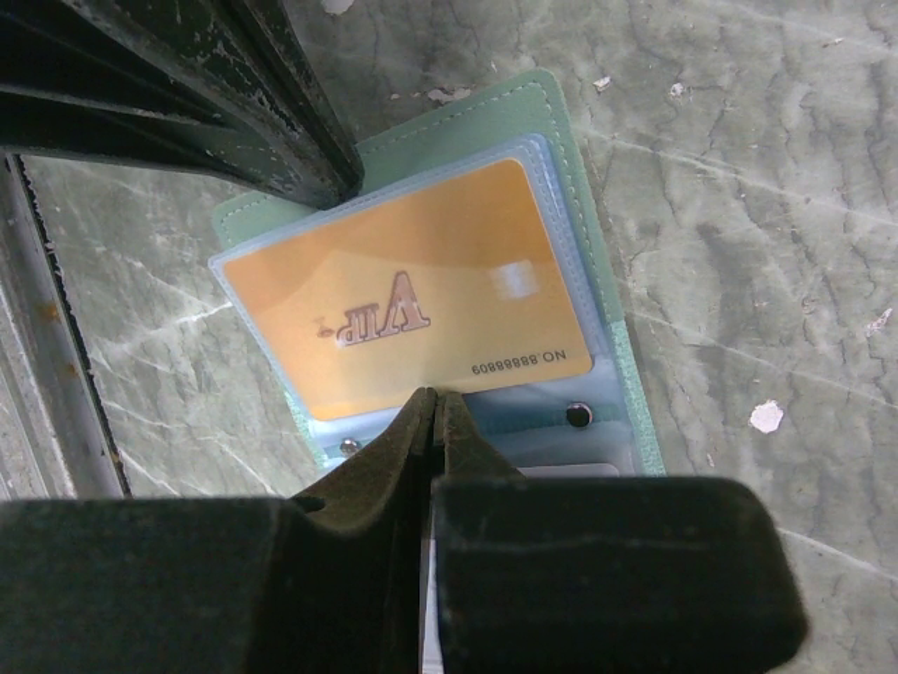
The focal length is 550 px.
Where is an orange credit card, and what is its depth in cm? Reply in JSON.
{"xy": [431, 287], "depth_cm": 13.4}
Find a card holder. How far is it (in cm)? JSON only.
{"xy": [522, 417], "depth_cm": 14.4}
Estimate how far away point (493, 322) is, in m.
0.134
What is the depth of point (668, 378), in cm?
13.2
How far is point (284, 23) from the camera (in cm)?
9.5
